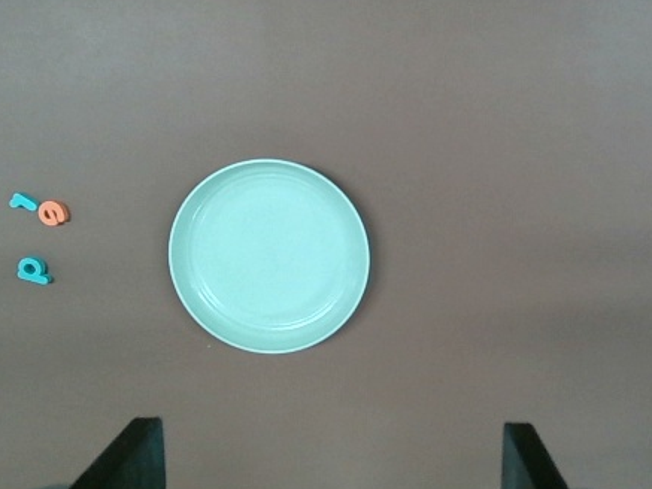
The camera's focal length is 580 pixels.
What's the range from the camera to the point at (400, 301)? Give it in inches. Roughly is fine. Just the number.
24
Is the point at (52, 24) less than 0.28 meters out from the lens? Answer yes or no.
No.
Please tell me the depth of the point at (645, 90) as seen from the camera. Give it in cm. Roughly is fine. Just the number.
53
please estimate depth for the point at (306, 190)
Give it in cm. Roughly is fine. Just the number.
58
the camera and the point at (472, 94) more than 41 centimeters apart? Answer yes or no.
Yes.
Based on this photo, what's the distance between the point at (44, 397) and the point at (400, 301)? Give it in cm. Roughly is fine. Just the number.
41
